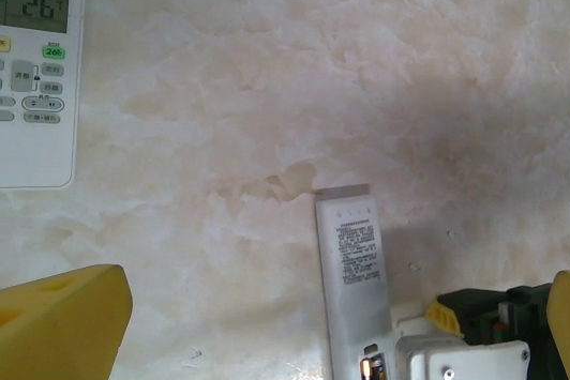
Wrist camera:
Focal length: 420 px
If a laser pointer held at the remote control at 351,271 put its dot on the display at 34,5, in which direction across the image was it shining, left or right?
Left
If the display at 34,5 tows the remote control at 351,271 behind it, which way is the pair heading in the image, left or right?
Left
